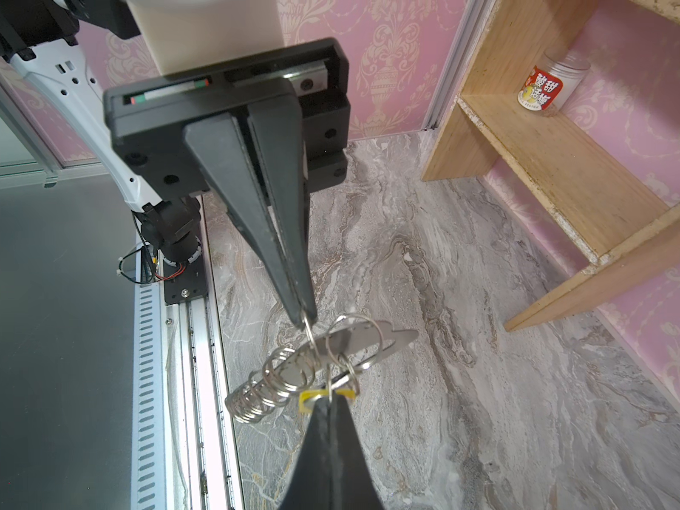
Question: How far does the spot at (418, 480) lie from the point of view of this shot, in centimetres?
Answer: 41.2 centimetres

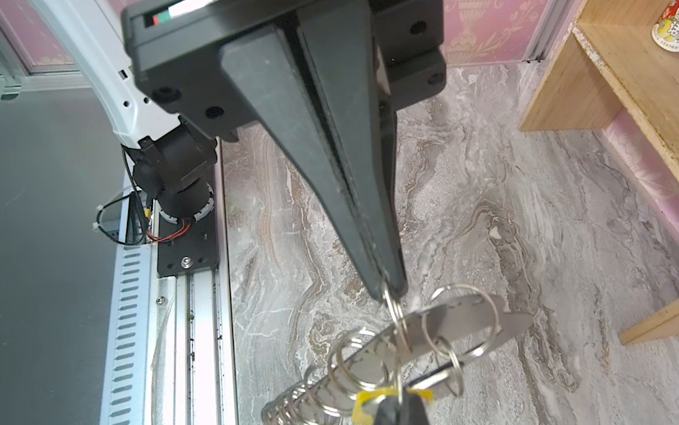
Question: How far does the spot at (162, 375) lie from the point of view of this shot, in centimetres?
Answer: 47.9 centimetres

